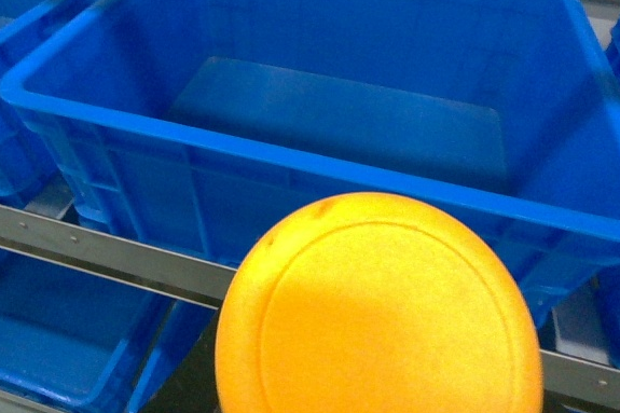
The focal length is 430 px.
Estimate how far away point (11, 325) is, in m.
0.84
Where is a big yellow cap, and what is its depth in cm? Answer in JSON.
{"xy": [369, 307], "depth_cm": 7.4}
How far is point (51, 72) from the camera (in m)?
0.33
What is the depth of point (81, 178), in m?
0.34
